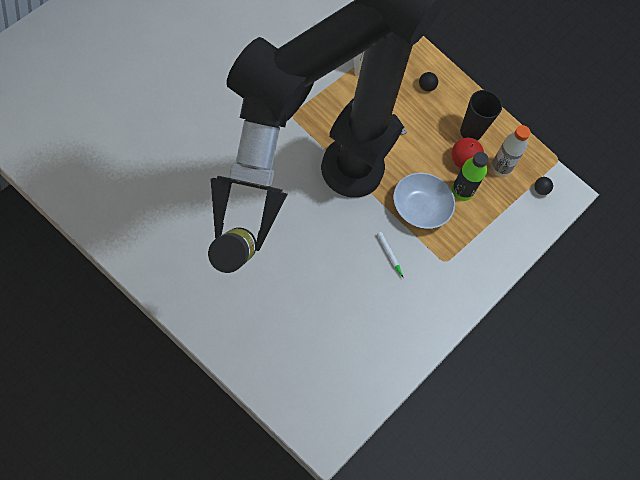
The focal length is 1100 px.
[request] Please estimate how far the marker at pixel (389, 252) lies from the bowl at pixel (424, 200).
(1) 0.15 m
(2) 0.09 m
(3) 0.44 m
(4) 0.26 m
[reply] (1)
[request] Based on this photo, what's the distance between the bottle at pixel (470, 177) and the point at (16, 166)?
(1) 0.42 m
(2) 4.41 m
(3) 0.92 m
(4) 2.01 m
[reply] (3)
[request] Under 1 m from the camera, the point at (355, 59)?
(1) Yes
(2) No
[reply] (2)
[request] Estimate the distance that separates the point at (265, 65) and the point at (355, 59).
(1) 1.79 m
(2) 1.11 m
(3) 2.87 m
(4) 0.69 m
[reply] (4)
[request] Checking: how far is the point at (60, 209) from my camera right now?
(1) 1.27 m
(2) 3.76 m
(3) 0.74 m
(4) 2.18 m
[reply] (4)
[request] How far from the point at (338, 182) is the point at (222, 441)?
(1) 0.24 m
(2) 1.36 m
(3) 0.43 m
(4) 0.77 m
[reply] (4)
